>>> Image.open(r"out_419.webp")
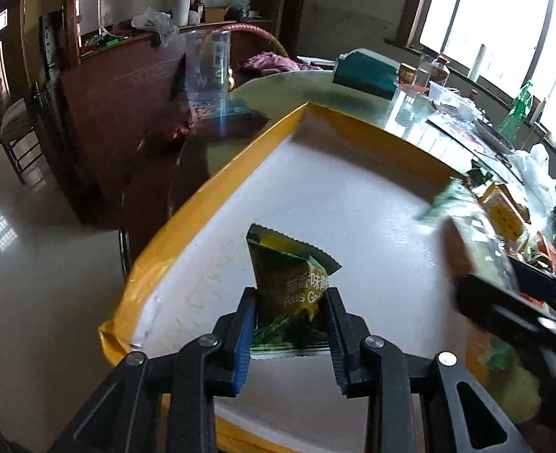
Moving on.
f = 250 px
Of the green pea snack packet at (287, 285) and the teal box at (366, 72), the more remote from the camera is the teal box.
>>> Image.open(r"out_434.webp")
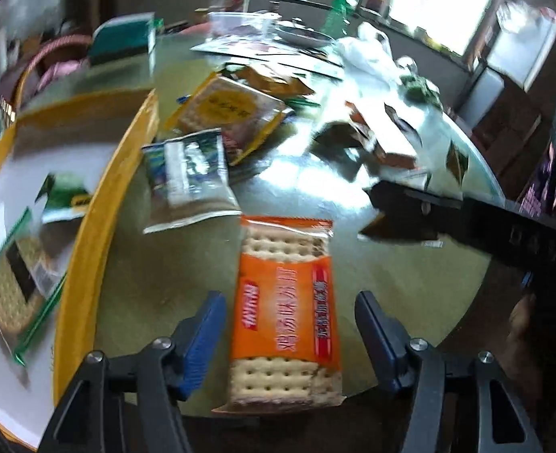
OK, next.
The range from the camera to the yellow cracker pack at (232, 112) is 206mm.
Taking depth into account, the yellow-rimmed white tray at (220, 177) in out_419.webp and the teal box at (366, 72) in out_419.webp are 461mm apart.
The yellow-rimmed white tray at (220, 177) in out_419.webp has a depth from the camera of 180mm.
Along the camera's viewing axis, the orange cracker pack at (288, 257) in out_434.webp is 132mm out.
